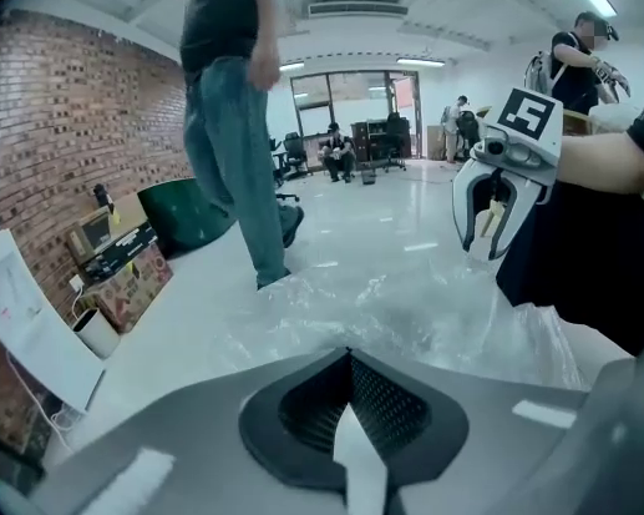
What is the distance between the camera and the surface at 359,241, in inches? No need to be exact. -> About 47 in from the camera.
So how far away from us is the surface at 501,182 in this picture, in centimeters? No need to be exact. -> About 15 cm from the camera.
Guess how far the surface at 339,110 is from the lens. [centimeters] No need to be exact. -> The depth is 368 cm.
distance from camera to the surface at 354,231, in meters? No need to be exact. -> Looks like 1.33 m.
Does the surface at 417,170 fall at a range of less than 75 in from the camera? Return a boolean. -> false
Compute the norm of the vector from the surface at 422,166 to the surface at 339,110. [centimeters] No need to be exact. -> The distance is about 229 cm.
